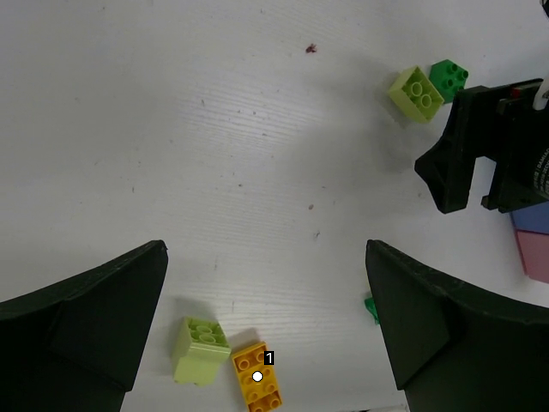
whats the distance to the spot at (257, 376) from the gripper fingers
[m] The spot at (257, 376) is located 0.189 meters from the end effector's fingertips.
